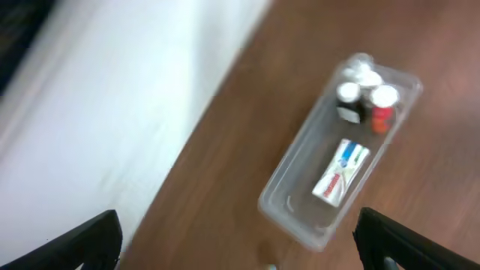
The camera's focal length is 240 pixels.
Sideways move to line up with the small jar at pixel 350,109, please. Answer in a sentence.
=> The side-to-side move that centers the gripper on the small jar at pixel 350,109 is 196 mm right.
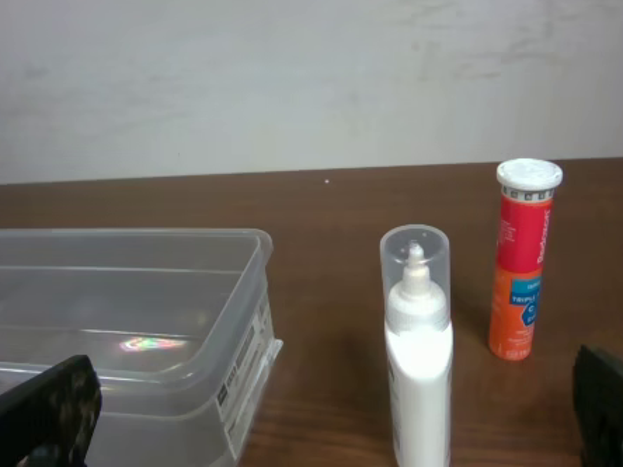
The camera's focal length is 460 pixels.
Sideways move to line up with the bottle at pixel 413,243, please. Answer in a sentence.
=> The side-to-side move that centers the gripper on the bottle at pixel 413,243 is 42 mm right.
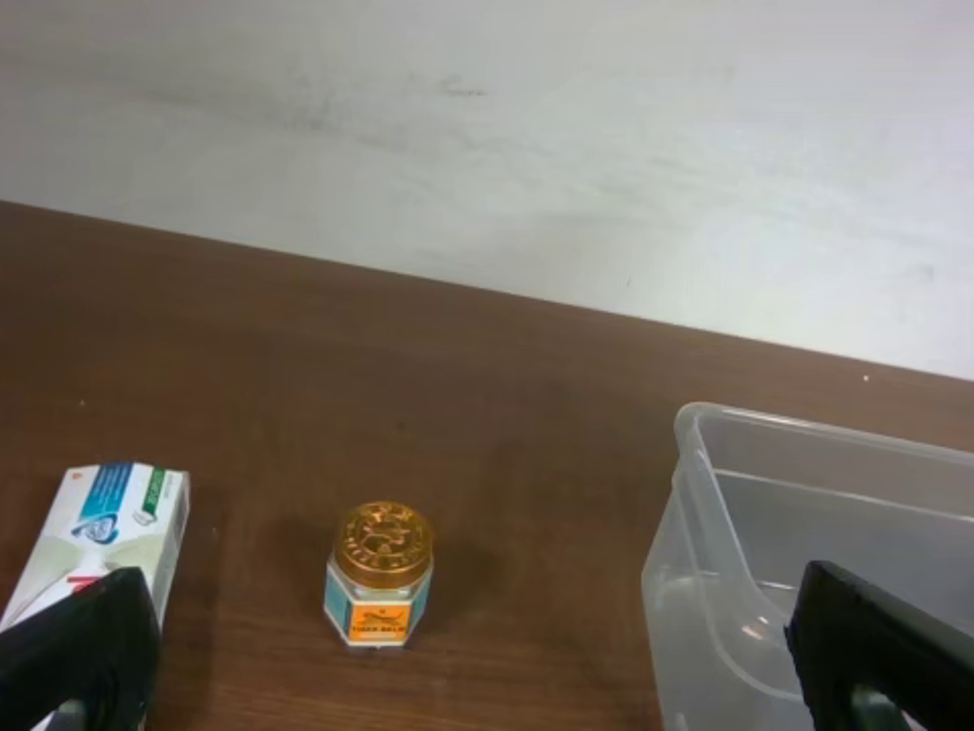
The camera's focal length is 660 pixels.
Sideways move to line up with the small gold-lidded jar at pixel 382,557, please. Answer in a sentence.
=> The side-to-side move that centers the gripper on the small gold-lidded jar at pixel 382,557 is 38 mm left.
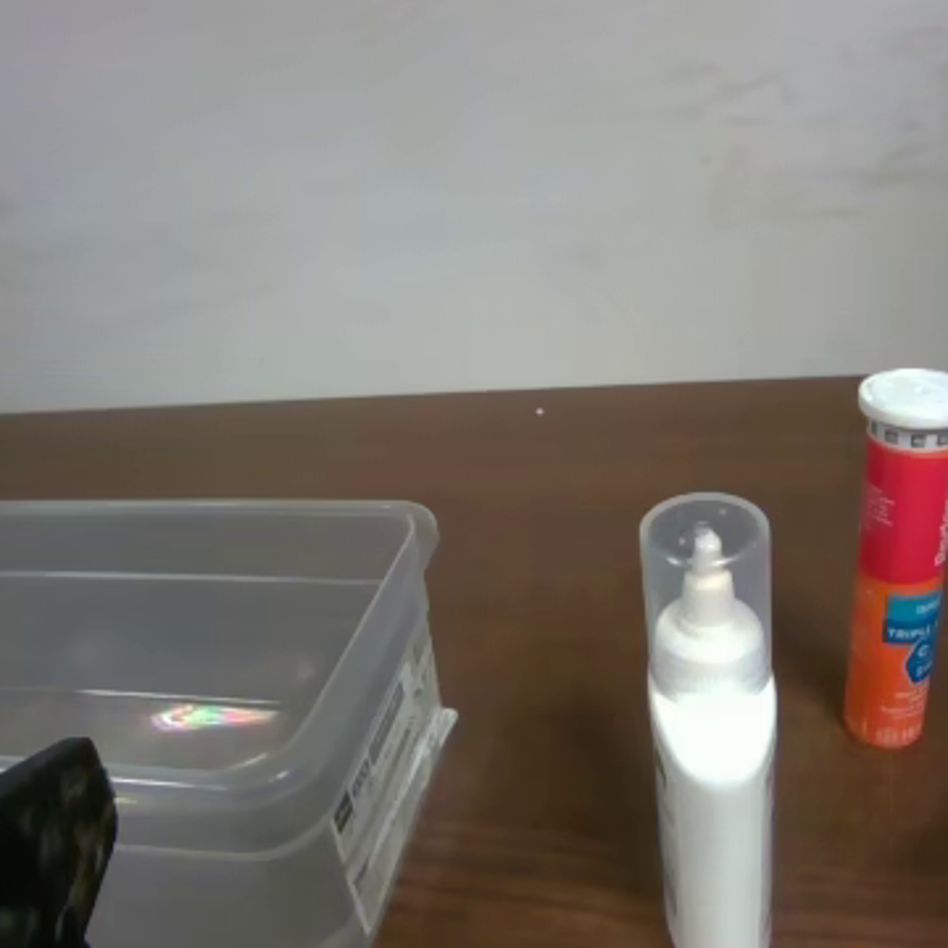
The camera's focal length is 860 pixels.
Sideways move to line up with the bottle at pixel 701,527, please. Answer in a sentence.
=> The side-to-side move that centers the gripper on the bottle at pixel 701,527 is 42 mm right.
